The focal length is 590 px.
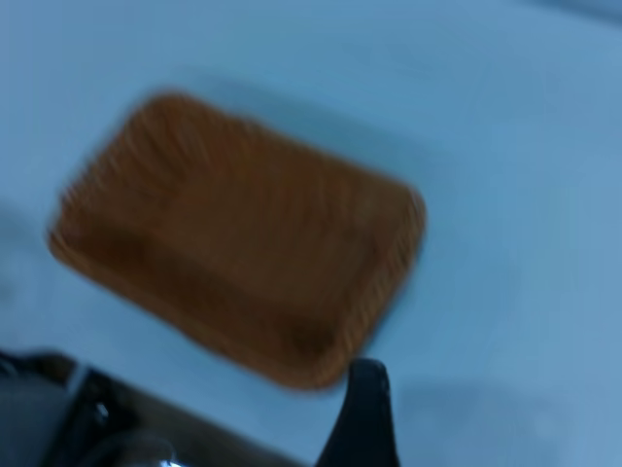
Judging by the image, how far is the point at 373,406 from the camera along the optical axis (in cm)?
10.3

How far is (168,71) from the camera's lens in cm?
70.2

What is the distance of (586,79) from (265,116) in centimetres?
34.5

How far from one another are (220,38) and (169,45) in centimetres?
6.2

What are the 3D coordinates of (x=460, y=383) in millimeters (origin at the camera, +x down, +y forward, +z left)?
(141, 577, -150)

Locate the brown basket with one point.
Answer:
(244, 234)

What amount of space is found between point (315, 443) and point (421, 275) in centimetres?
19.8

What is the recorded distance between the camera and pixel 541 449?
21.88 inches

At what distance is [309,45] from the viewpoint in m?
0.684

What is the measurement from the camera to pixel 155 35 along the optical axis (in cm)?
71.6

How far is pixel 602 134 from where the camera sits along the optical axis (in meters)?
0.613

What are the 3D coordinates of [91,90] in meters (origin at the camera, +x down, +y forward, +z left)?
(-0.176, 0.711, 0.255)

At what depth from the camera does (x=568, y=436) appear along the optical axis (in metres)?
0.554

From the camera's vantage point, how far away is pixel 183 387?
0.617 m

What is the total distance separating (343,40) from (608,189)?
0.326 meters
